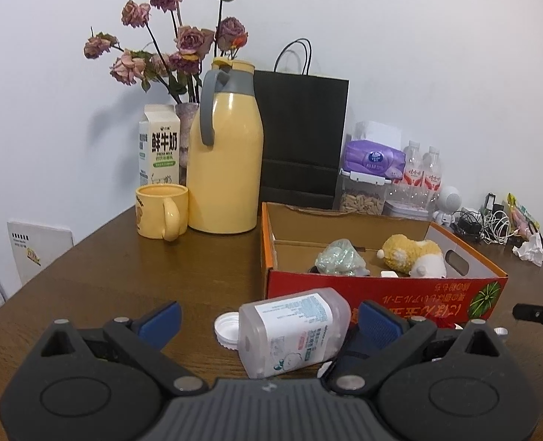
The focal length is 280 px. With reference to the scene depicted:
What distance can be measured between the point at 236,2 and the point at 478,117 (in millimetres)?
782

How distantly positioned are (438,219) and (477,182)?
8.43 inches

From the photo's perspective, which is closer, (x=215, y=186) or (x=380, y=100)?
(x=215, y=186)

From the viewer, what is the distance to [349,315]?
0.210m

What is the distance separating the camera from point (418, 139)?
0.678 metres

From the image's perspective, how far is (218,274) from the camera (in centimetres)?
36.5

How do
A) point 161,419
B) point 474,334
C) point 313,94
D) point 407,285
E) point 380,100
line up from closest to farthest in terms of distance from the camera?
point 161,419 < point 474,334 < point 407,285 < point 313,94 < point 380,100

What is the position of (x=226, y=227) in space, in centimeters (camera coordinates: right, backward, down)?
(-8.0, -49.2, 1.2)

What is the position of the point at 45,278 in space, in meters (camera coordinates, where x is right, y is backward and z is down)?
(-0.312, -0.283, 0.076)

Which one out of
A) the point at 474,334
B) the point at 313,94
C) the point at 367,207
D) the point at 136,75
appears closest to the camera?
the point at 474,334

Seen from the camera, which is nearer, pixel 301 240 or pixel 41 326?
pixel 41 326

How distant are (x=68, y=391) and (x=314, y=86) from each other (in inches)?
24.44

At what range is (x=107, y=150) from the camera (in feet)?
2.309

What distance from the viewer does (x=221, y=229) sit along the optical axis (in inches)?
19.30

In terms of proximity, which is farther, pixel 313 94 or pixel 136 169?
pixel 136 169

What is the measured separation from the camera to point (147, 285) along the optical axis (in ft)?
1.036

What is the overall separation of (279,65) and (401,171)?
0.398 m

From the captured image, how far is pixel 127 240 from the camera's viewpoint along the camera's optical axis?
427 mm

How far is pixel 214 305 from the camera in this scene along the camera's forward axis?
29.8 cm

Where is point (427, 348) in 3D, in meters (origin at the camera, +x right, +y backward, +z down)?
(0.055, -0.078, 0.044)

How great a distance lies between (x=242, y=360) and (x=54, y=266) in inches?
12.52

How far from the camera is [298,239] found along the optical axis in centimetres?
48.0

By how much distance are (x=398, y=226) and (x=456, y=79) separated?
55.1 centimetres
